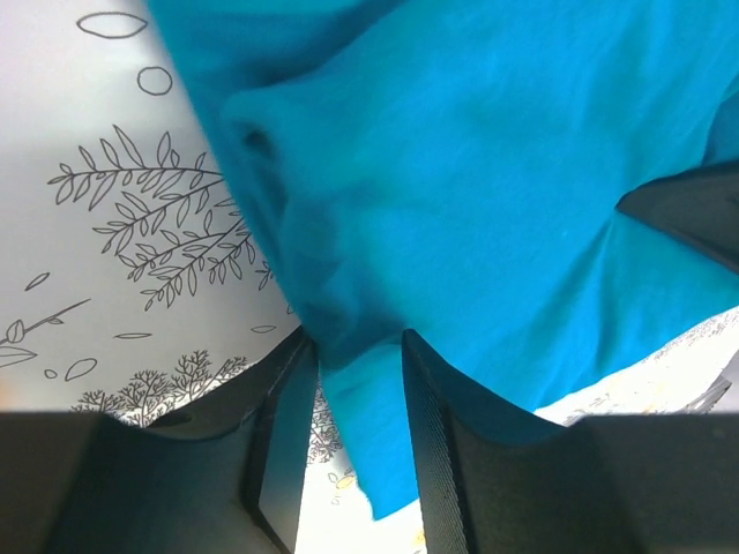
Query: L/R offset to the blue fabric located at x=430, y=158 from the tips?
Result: 0.021 m to the right
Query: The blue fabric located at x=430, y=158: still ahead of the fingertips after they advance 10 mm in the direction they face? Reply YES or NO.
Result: YES
